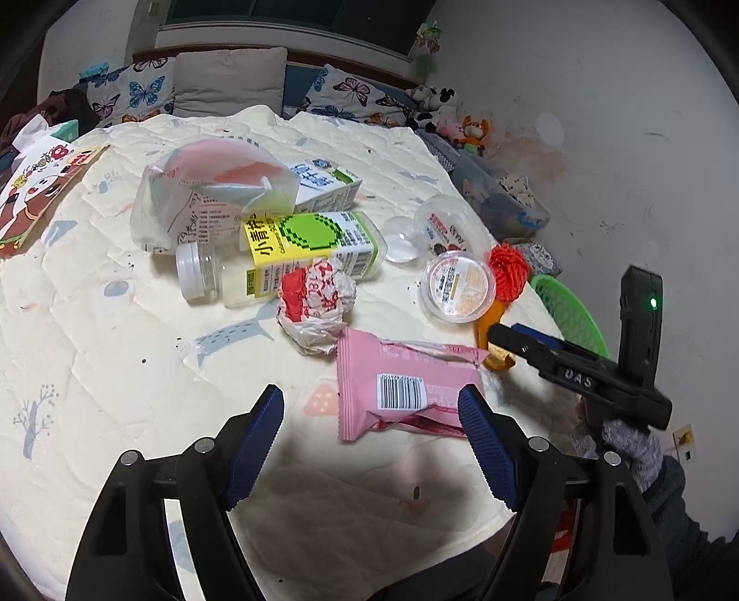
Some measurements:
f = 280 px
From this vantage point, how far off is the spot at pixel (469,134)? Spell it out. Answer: One hundred twenty-six centimetres.
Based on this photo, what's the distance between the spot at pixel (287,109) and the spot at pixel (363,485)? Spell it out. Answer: One hundred sixty-eight centimetres.
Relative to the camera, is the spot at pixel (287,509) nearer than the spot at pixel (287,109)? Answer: Yes.
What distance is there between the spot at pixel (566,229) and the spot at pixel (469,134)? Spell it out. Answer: Seventy-five centimetres.
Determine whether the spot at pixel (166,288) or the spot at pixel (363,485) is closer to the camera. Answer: The spot at pixel (363,485).
